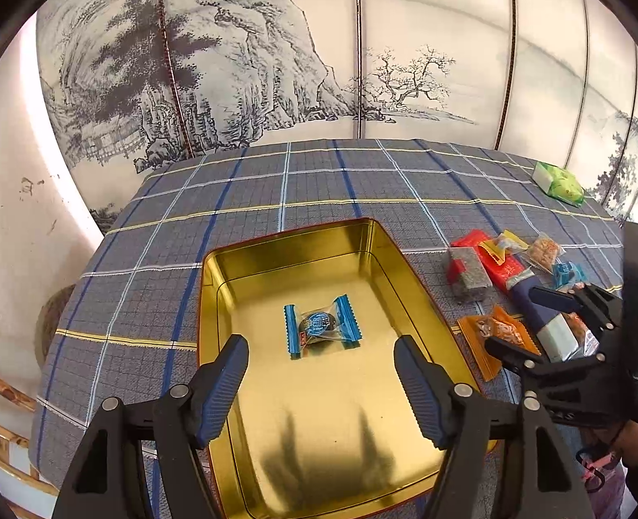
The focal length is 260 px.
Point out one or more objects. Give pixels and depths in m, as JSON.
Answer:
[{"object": "tin", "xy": [282, 482], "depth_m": 0.132}, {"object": "blue candy", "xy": [322, 332], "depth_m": 0.203}]

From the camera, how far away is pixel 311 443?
0.511ft

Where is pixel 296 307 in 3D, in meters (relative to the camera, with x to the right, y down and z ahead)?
(-0.022, 0.046, 0.245)

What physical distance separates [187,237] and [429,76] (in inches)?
29.01

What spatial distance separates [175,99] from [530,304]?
0.84 m

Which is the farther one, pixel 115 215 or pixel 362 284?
pixel 115 215

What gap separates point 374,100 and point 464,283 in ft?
2.02

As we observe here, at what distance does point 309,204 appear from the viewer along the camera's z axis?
0.37 metres

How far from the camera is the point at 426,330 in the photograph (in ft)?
0.65

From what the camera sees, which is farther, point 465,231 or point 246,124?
point 246,124

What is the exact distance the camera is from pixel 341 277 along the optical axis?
269 millimetres

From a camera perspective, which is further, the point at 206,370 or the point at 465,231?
the point at 465,231

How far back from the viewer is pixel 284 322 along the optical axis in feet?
0.77

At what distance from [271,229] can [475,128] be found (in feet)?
2.47

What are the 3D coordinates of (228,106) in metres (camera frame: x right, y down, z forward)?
(-0.243, -0.414, 0.577)

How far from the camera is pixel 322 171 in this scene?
1.457 feet

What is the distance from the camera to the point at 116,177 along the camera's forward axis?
619 mm

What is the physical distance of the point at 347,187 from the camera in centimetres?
40.2
